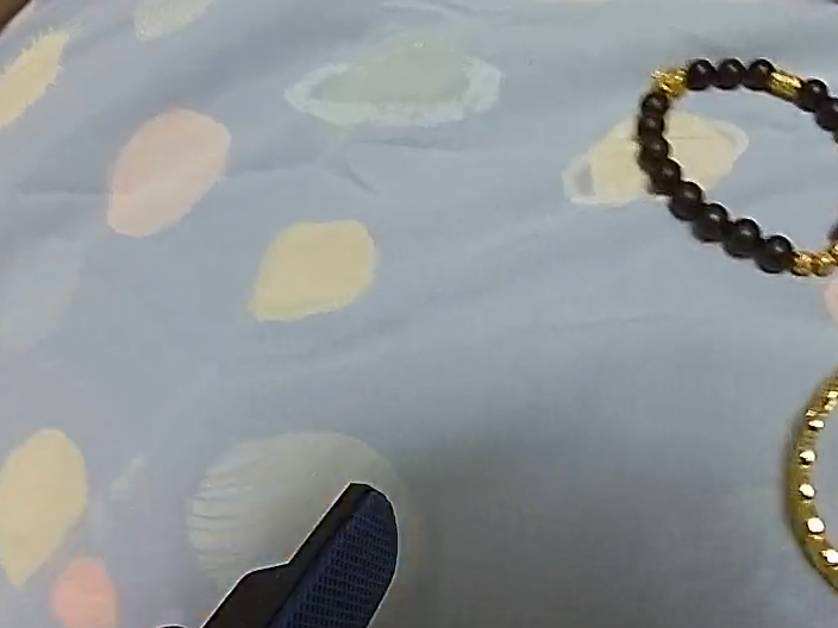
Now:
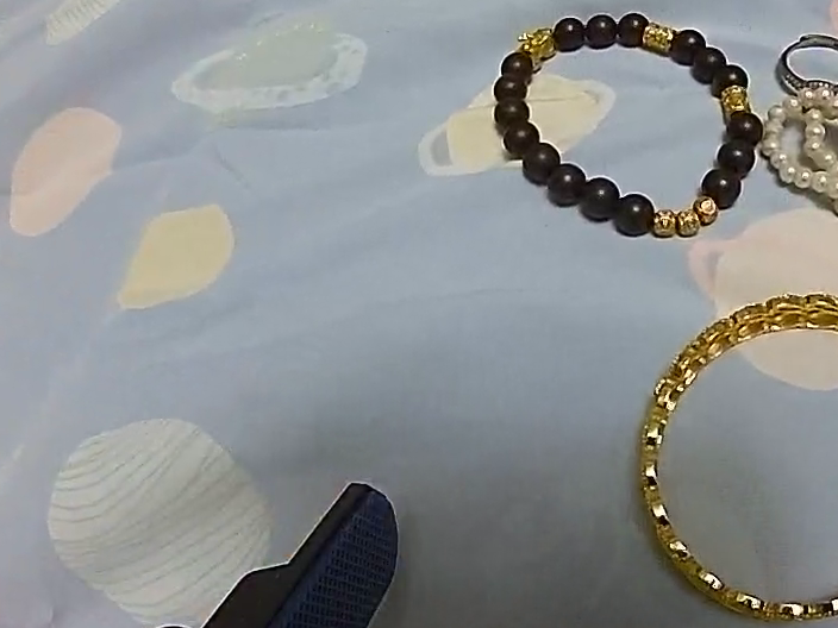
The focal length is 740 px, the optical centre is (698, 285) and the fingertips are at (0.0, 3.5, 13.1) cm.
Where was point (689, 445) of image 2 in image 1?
[835, 464]
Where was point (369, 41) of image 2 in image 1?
[501, 67]
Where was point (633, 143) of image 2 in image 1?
[765, 184]
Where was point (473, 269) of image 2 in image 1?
[626, 298]
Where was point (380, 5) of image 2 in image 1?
[506, 30]
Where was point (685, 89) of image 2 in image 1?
[810, 135]
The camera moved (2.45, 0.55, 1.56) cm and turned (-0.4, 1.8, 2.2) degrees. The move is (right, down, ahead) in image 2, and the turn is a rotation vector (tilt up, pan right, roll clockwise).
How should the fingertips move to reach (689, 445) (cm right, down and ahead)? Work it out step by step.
In image 1: (835, 464)
Lens distortion: small
Without the rotation = (835, 464) rotated by (0.4, -1.8, -2.2) degrees = (817, 453)
Disparity in x = 817 - 689 = 128 px
Pixels from centre = 817 - 698 = 119 px
Depth = (focal length × move right - pixels from centre × move ahead) / disparity = (740 × 2.45 - 119 × 1.56) / 128 = (1813 - 185.64) / 128 = 1627.36 / 128 = 12.7 cm
Right of the camera = (x - centre x) × depth / focal length = (689 - 698) × 12.7 / 740 = -0.2 cm
Down from the camera = (y - centre y) × depth / focal length = (445 - 285) × 12.7 / 740 = 2.7 cm
Offset = (right, down, depth) - fingertips = (-0.2, 2.7, 12.7) - (0.0, 3.5, 13.1) = (-0.2, -0.8, -0.4) cm
Is that point where the fingertips would close? yes
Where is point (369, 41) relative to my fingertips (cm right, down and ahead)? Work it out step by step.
In image 1: (501, 67)
Lens distortion: too large to triangulate
Estimated depth ≈ 17.9 cm
Right of the camera ≈ -8.9 cm
Down from the camera ≈ -6.7 cm
Offset = (right, down, depth) - fingertips = (-8.9, -6.7, 17.9) - (0.0, 3.5, 13.1) = (-8.9, -10.2, 4.8) cm
Is that point where the fingertips would close? no
